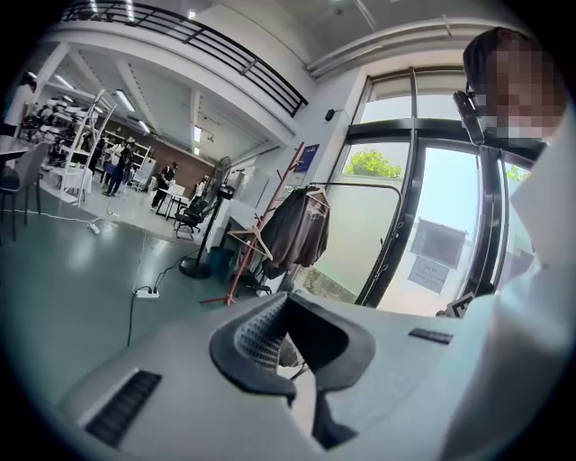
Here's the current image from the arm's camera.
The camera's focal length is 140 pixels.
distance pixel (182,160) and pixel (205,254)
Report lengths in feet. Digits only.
12.2
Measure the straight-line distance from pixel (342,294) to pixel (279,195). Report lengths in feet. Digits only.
4.9
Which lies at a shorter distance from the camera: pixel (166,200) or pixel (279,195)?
pixel (279,195)
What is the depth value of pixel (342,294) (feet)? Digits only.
4.0
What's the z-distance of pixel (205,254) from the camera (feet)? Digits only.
6.6
